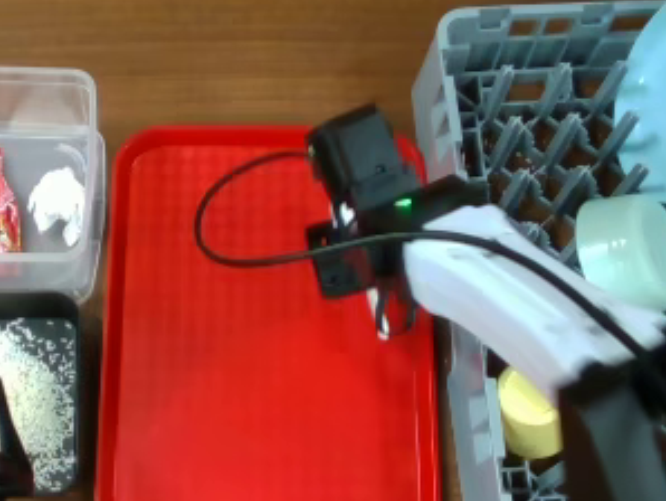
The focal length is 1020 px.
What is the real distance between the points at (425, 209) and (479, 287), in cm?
8.4
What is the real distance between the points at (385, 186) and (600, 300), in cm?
20.5
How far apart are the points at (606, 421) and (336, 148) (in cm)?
32.1
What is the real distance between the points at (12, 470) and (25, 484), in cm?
1.9
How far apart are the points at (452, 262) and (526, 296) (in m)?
0.060
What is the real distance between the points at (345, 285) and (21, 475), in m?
0.302
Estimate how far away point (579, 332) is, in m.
0.520
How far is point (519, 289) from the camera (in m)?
0.562
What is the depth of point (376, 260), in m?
0.655
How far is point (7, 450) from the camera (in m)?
0.730
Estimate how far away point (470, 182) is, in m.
0.657
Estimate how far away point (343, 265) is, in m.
0.830
